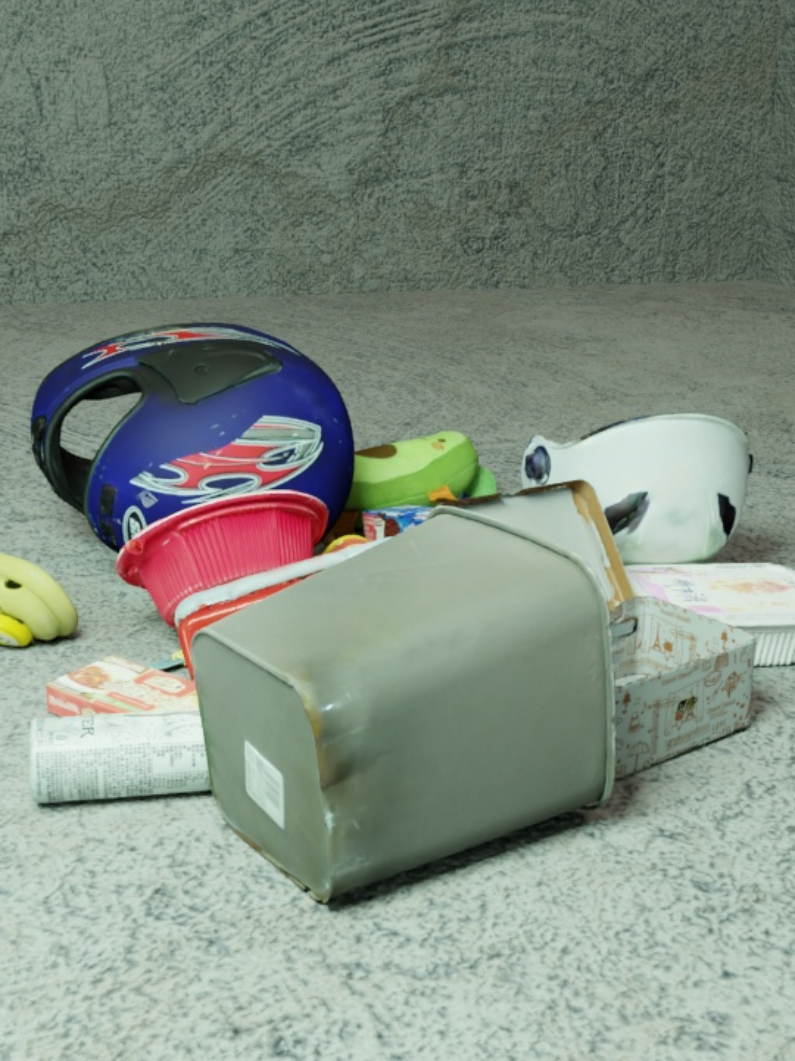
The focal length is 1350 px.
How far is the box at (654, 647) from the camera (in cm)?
109.3
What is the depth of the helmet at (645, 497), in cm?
133.1
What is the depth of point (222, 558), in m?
1.15
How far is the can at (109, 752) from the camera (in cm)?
94.0
